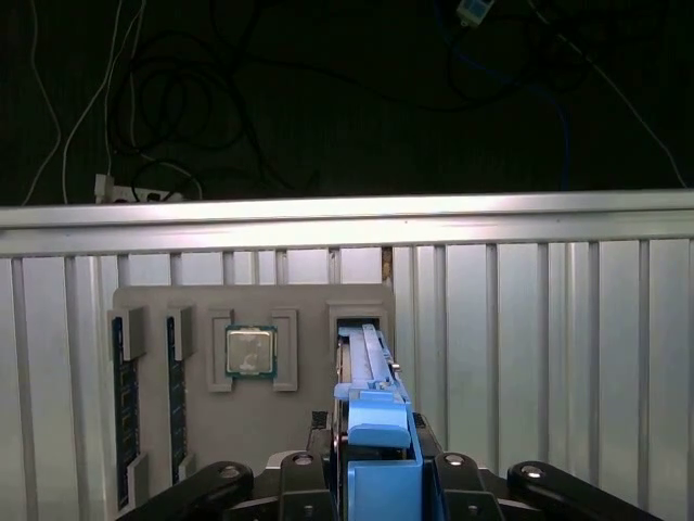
> Where along the depth axis is the spot at (182, 130), counting from the camera?
Maybe 1.140 m.
> How far is the spot at (583, 26) located from the spot at (151, 461)?
approx 1.385 m
> Taking 0.8 m as the threshold, is the spot at (416, 38) beyond it from the camera? Write 1 for yes and 0 for no.
1
